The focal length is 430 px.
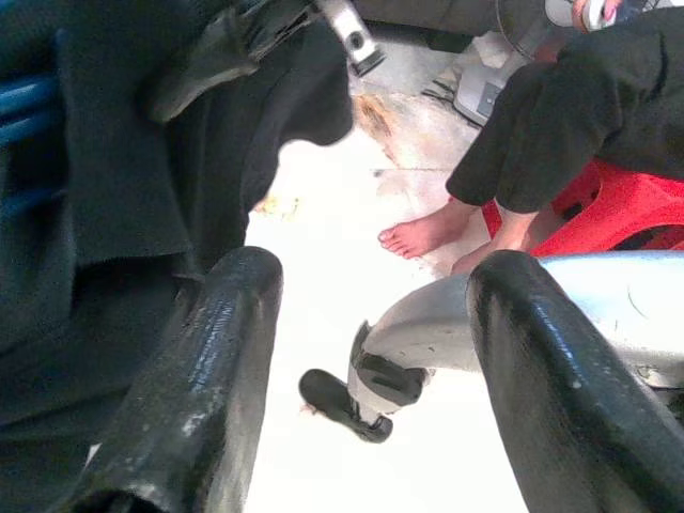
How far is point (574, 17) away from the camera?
2.826 feet

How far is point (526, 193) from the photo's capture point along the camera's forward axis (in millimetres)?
745

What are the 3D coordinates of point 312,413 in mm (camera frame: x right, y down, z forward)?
(-52, 277, 773)

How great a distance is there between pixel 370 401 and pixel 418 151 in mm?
807

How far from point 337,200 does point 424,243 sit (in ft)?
0.742

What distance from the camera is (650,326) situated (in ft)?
0.793

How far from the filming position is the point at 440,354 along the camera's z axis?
0.372 m

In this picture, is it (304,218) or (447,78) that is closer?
(304,218)

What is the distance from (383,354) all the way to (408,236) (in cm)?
58.7

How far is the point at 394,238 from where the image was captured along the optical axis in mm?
988

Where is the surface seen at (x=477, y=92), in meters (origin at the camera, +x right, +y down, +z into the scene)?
(0.399, -0.492, 1.257)

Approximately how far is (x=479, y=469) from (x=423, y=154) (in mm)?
757

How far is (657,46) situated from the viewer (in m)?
0.610

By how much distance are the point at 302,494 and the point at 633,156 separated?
77.2 cm

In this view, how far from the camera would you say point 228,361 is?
0.201ft

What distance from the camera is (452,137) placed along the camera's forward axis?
3.942 feet

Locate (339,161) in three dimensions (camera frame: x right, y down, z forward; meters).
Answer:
(-0.006, -0.240, 1.056)

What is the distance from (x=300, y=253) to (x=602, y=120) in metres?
0.588

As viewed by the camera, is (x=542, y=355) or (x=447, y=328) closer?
(x=542, y=355)

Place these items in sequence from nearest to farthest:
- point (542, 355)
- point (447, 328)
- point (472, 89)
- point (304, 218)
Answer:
point (542, 355) → point (447, 328) → point (304, 218) → point (472, 89)

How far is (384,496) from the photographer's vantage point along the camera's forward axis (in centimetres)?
74.3

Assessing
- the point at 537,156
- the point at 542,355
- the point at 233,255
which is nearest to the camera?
the point at 542,355
